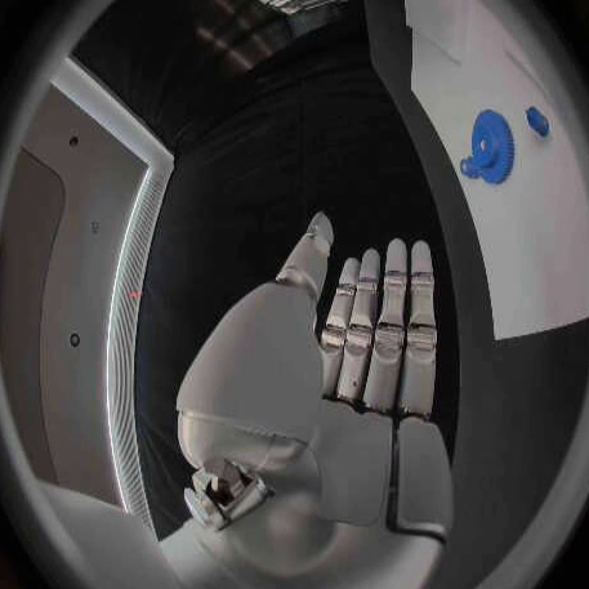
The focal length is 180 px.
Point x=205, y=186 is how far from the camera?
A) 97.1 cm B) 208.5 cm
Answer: A
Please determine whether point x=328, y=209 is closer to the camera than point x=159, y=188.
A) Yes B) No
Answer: A
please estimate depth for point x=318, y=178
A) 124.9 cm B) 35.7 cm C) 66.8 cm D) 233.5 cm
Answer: C
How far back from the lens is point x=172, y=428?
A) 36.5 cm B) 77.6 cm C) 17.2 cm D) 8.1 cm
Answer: B
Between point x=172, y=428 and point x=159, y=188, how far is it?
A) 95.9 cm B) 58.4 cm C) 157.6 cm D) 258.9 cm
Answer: C
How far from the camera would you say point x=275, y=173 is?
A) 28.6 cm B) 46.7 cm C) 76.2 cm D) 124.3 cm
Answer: C
